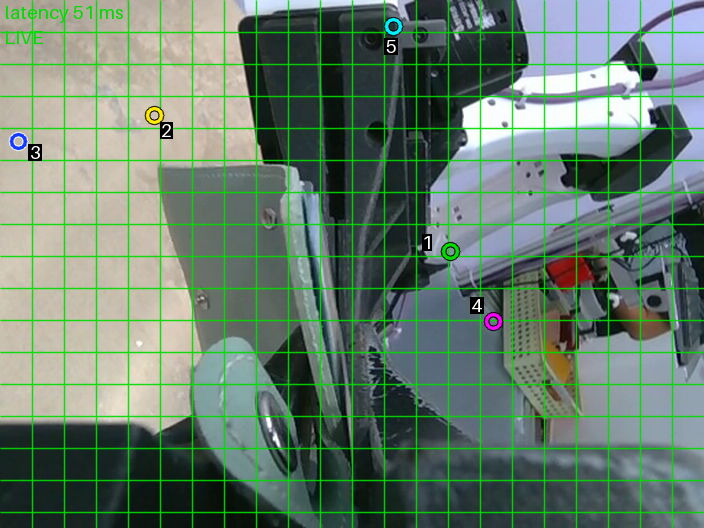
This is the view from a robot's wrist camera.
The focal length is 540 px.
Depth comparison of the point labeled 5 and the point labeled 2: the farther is the point labeled 2.
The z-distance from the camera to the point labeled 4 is 109 cm.
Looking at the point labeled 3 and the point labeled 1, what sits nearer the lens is the point labeled 3.
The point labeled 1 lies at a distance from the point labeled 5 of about 46 cm.
